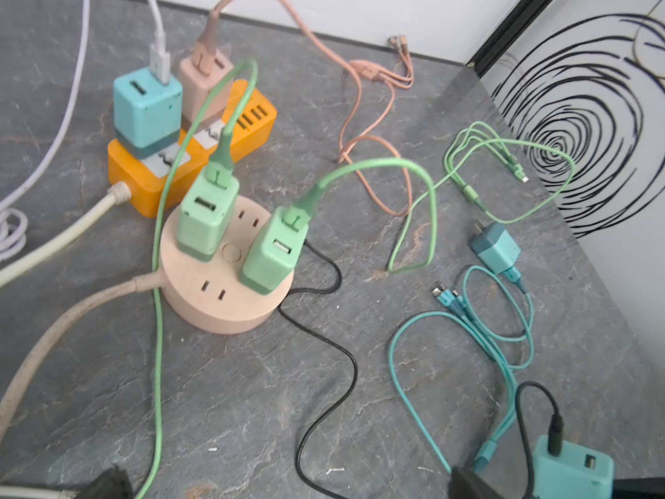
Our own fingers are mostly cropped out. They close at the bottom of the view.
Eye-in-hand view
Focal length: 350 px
To face the orange power block head-on, the hand should translate 0.028 m left and 0.068 m up.
Aligning the TCP with the teal charger seen at [575, 475] requires a shift to the right.
The forward offset of the teal charger seen at [575, 475] from the gripper's fingertips along the gripper's axis is 0.080 m.
